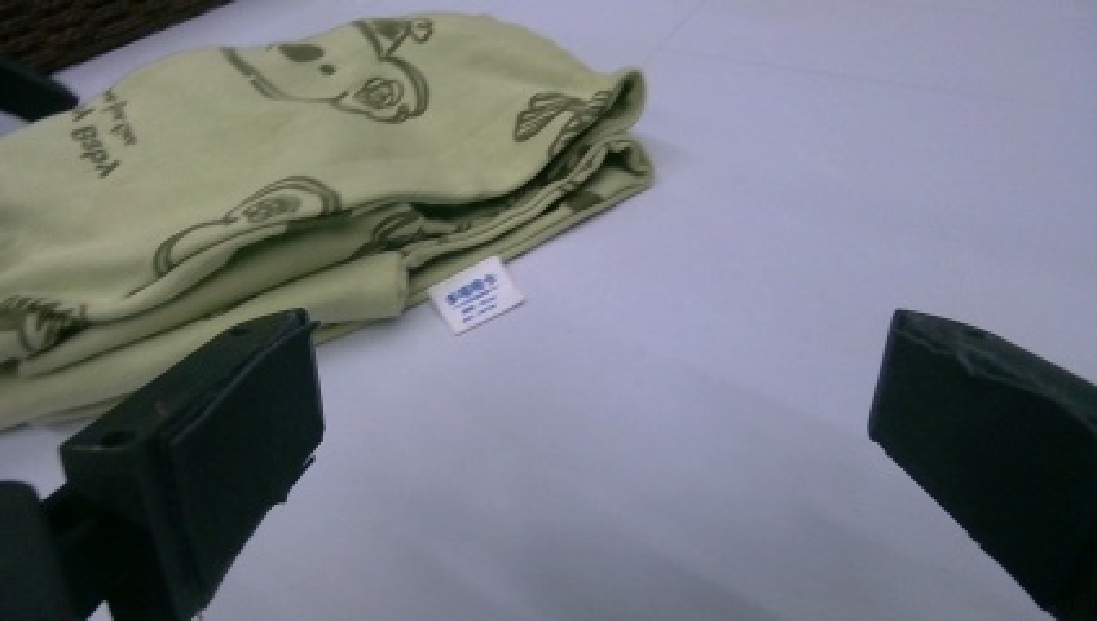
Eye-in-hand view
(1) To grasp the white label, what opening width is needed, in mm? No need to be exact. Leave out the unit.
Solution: 25
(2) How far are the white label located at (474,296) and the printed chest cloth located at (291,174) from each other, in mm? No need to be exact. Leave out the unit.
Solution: 65
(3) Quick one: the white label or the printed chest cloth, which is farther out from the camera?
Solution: white label
